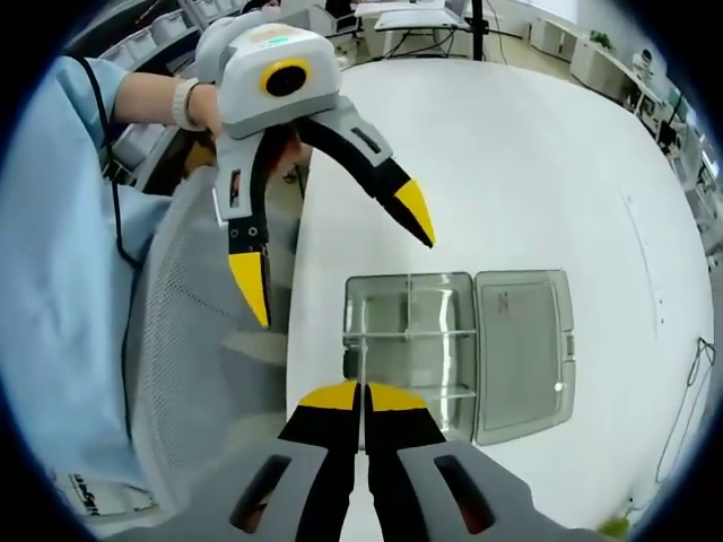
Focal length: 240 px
The estimated depth of the point at column 516, row 312 from the camera is 19.8cm.
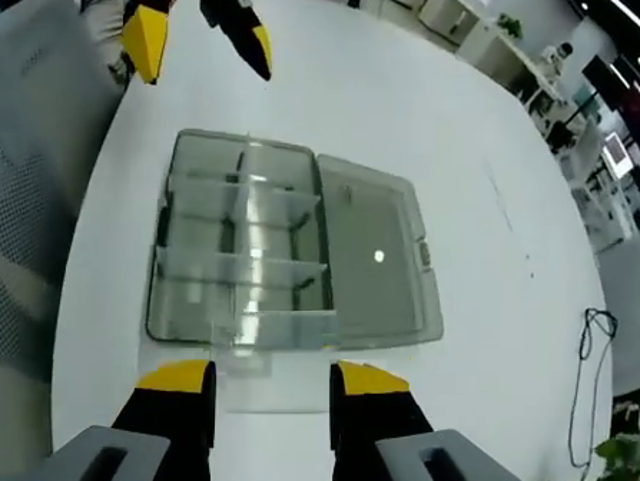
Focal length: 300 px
The estimated depth of the point at column 314, row 433 from the camera is 20.3cm.
